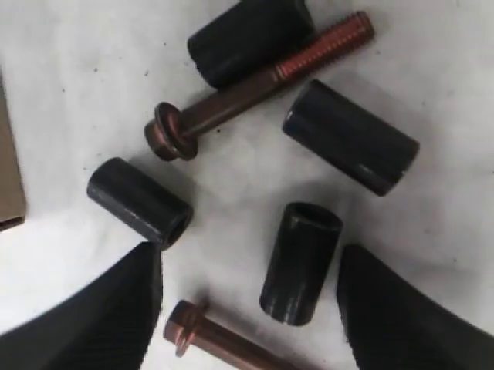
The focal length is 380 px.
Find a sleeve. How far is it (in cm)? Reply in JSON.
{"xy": [299, 261], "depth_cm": 11.3}
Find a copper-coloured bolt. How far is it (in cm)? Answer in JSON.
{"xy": [263, 82], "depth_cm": 11.3}
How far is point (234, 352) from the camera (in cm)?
13.3
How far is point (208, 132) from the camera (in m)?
0.138
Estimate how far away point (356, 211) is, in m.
0.125
